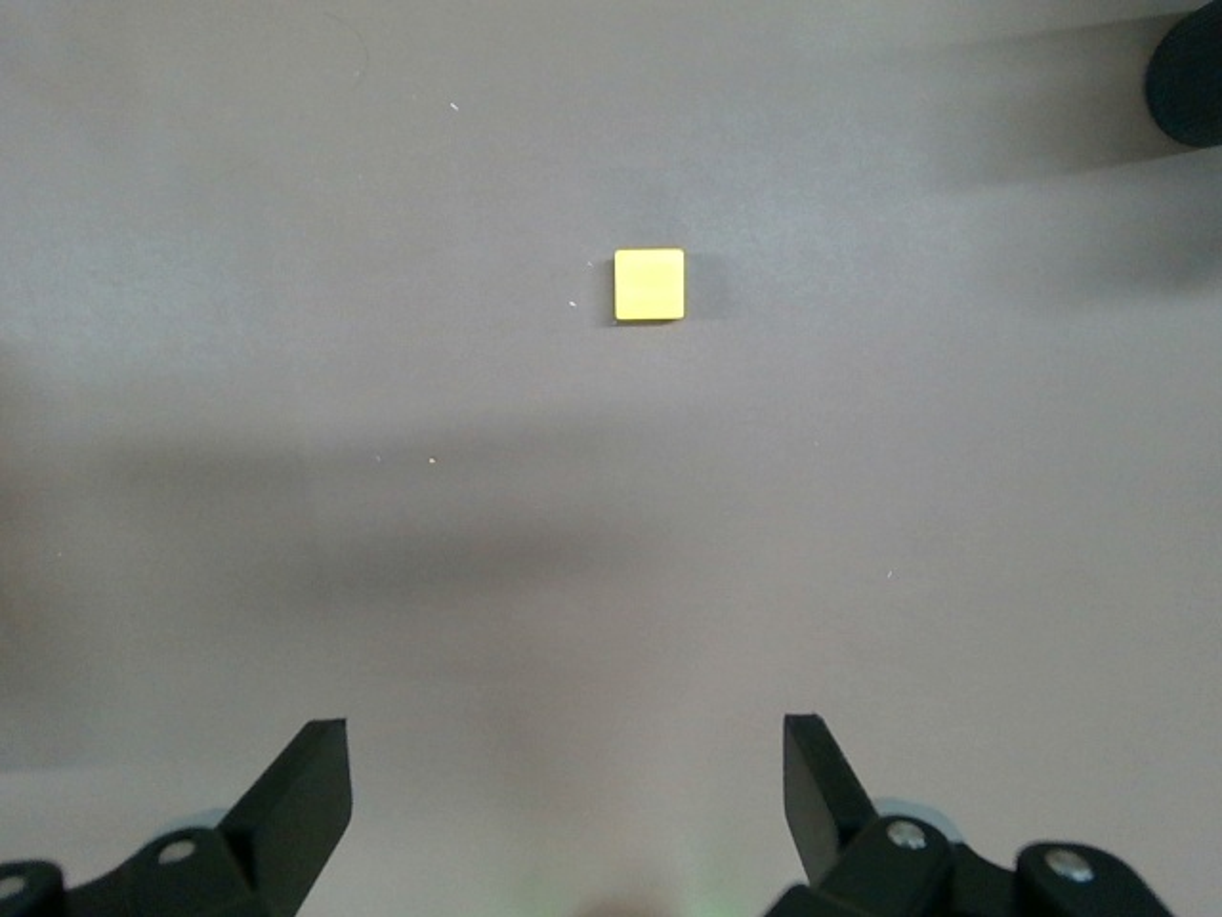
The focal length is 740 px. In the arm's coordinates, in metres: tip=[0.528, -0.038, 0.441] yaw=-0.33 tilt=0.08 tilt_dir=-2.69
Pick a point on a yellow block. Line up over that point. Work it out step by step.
Yellow block: at (646, 272)
Spot straight below the gripper: (630, 438)
Gap right in the picture ≈ 0.013 m
Gap up in the picture ≈ 0.128 m
Picture right, in the arm's axes = (cos(yaw), sin(yaw)) = (cos(-0.33), sin(-0.33)) = (0.946, -0.324)
Picture up, in the arm's axes = (-sin(yaw), cos(yaw)) = (0.324, 0.946)
Move = gap right · picture right + gap up · picture up = 0.013 · (0.946, -0.324) + 0.128 · (0.324, 0.946) = (0.054, 0.117) m
New position = tip + move = (0.528, -0.038) + (0.054, 0.117) = (0.582, 0.079) m
Distance to move = √(0.054² + 0.117²) = 0.129 m
Lined up before the move (within 0.02 m)? 0.129 ≥ 0.02, so no
